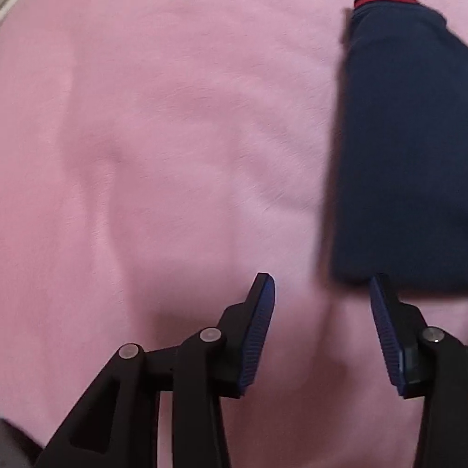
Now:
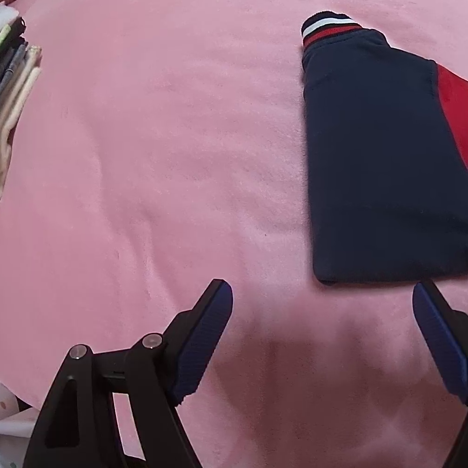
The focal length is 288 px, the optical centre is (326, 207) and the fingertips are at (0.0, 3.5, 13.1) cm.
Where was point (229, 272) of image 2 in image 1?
[213, 253]
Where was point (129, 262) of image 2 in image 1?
[75, 216]
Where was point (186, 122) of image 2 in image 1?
[194, 52]
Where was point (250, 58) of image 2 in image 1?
[288, 4]
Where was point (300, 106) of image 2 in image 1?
[335, 67]
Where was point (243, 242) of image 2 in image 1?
[237, 214]
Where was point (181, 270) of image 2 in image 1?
[144, 239]
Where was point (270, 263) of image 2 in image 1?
[267, 247]
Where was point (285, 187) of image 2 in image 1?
[303, 154]
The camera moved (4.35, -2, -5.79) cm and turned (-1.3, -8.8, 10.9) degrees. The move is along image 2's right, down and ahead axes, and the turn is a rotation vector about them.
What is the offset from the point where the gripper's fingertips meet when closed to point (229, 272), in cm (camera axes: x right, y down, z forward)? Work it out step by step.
Match in image 1: (213, 253)
Lens distortion: small
Without the rotation = (213, 253) rotated by (1.3, 8.8, -10.9) degrees = (271, 260)
Shift in x = 271 - 229 = 42 px
Pixels from centre = 271 - 326 = -55 px
Depth = (focal length * move right - pixels from centre * move ahead) / shift = (288 * 4.35 - (-55) * (-5.79)) / 42 = (1252.8 - 318.45) / 42 = 934.35 / 42 = 22.2 cm
Right of the camera ~ -7.9 cm
Down from the camera ~ 5.4 cm
From the fingertips = (right, down, depth) - fingertips = (-7.9, 5.4, 22.2) - (0.0, 3.5, 13.1) = (-7.9, 1.9, 9.1) cm
Between the fingers? no
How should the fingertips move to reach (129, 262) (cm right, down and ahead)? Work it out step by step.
Match in image 1: (75, 216)
Lens distortion: too large to triangulate
Estimated depth ~ 22.7 cm
Right of the camera ~ -19.1 cm
Down from the camera ~ 5.4 cm
From the fingertips = (right, down, depth) - fingertips = (-19.1, 5.4, 22.7) - (0.0, 3.5, 13.1) = (-19.1, 1.9, 9.6) cm
Between the fingers? no
